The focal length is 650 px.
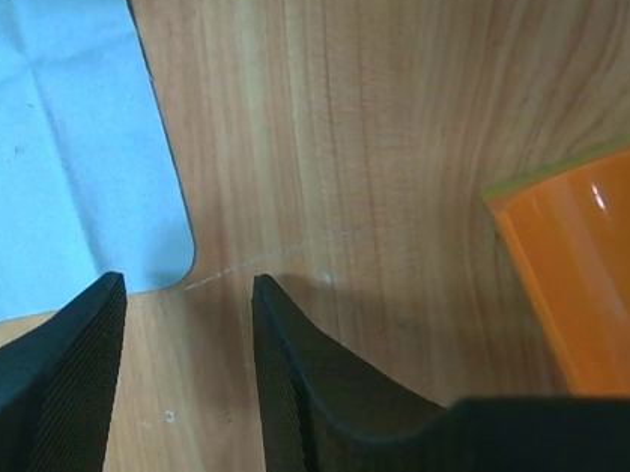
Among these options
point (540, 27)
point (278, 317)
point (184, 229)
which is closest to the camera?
point (278, 317)

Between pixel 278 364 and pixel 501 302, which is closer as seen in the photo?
pixel 278 364

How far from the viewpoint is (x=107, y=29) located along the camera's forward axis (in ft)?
0.484

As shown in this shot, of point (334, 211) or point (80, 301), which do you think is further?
point (334, 211)

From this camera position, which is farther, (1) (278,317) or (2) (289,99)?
(2) (289,99)

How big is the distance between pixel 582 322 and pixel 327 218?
5.5 centimetres

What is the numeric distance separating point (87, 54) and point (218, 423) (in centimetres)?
9.8

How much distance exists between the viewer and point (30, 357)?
0.089 m

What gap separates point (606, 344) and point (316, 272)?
0.196 ft

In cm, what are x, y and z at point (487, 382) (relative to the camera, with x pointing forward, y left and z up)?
(15.2, -3.7, -3.2)

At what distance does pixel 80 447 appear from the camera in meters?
0.095

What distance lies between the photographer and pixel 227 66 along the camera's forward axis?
0.146m

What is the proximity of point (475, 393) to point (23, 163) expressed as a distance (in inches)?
4.84

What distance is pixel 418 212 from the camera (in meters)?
0.146

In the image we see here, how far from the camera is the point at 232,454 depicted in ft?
0.545

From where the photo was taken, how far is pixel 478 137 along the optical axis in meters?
0.141

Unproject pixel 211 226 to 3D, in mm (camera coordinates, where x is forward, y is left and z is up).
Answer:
(154, 25, 2)

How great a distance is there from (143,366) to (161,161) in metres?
0.054

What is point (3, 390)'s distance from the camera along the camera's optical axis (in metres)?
0.076

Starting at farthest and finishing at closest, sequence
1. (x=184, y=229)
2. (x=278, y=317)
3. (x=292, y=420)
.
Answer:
(x=184, y=229), (x=278, y=317), (x=292, y=420)

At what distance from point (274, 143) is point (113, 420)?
86mm

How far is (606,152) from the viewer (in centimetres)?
13.1

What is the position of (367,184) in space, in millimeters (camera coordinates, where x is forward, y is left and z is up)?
(147, -11, 12)
